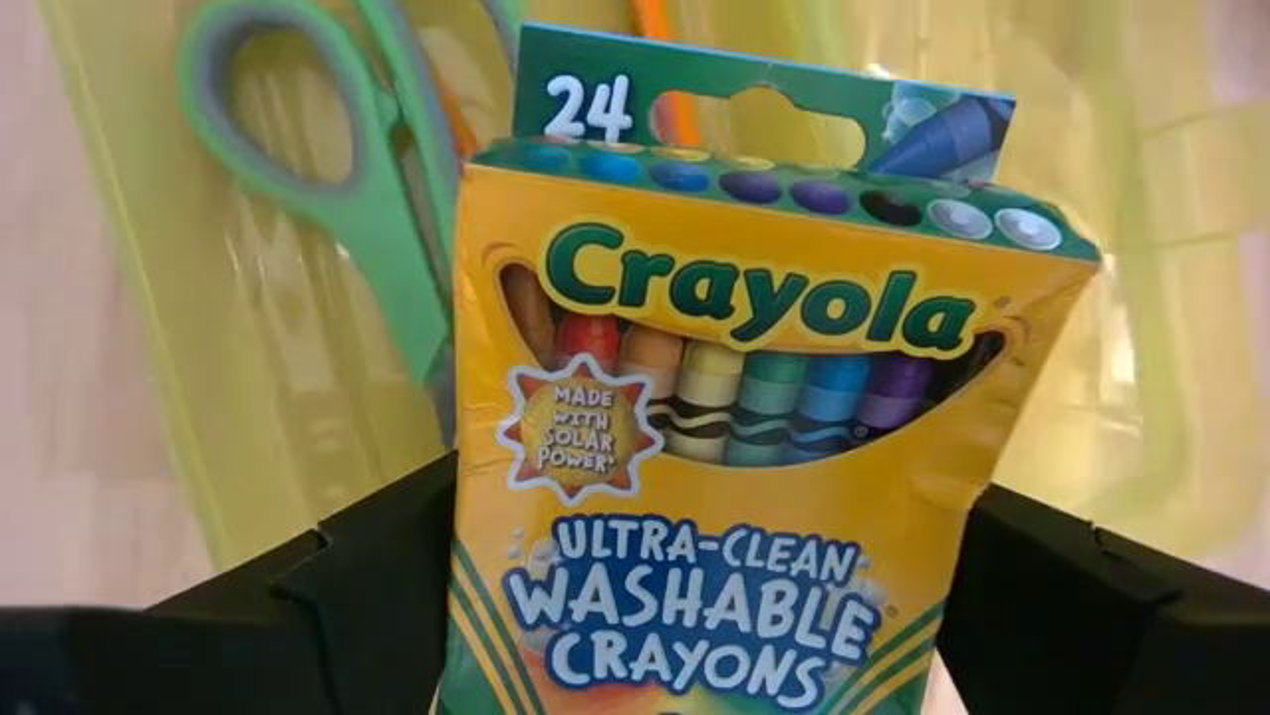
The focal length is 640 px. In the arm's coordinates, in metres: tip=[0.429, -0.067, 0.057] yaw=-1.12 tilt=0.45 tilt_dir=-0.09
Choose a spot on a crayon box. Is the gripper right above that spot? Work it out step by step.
Crayon box: pixel (745, 457)
Spot straight below the gripper: (693, 470)
Gap right in the picture ≈ -0.005 m (measured in the arm's xy plane; from this camera angle, the point appears right of the landing spot)
Gap up in the picture ≈ 0.007 m
Picture right, in the arm's axes = (cos(yaw), sin(yaw)) = (cos(-1.12), sin(-1.12)) = (0.436, -0.900)
Picture up, in the arm's axes = (-sin(yaw), cos(yaw)) = (0.900, 0.436)
Move = gap right · picture right + gap up · picture up = -0.005 · (0.436, -0.900) + 0.007 · (0.900, 0.436) = (0.004, 0.008) m
Goal = tip + move = (0.429, -0.067) + (0.004, 0.008) = (0.433, -0.059) m
Length of the move = √(0.004² + 0.008²) = 0.009 m
Lined up (within 0.02 m)? 0.009 < 0.02, so yes
